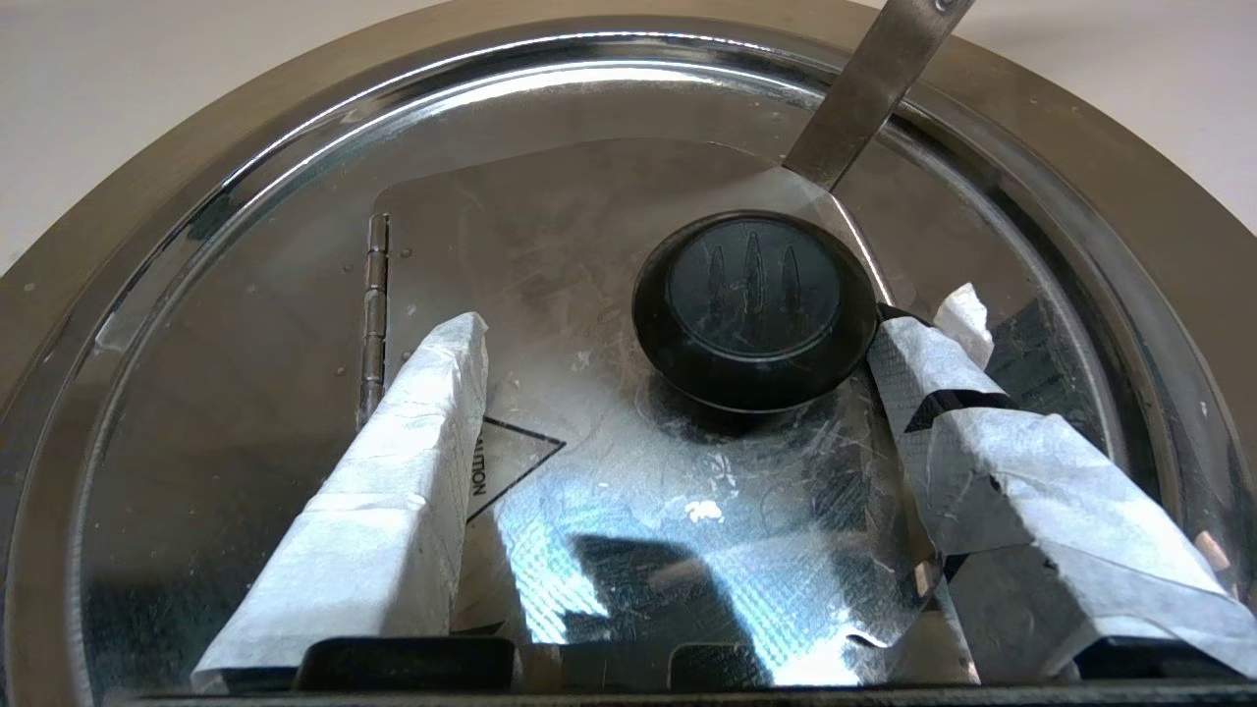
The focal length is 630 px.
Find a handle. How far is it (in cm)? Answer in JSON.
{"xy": [870, 88], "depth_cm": 13.7}
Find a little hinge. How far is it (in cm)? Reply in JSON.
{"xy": [374, 294], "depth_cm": 14.3}
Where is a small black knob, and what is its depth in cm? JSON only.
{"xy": [755, 310], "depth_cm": 11.0}
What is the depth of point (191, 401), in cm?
12.8
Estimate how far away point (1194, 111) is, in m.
0.161
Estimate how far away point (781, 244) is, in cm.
11.6
